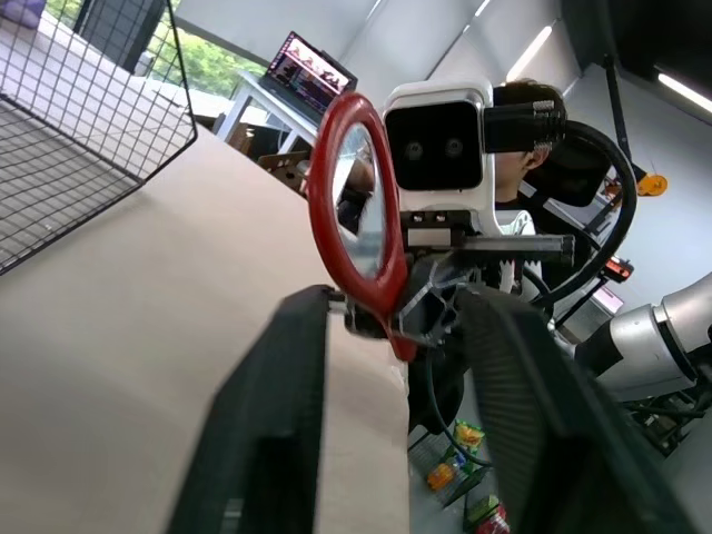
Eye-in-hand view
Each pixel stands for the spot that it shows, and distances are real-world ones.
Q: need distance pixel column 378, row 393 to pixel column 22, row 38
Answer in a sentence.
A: The Euclidean distance from pixel column 378, row 393 to pixel column 22, row 38 measures 21.5 inches.
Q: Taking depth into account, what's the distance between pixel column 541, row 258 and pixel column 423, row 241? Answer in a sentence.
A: Between pixel column 541, row 258 and pixel column 423, row 241, the distance is 1.8 inches.
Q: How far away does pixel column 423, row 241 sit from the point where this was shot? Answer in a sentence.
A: Seen from the camera, pixel column 423, row 241 lies at a depth of 7.1 inches.
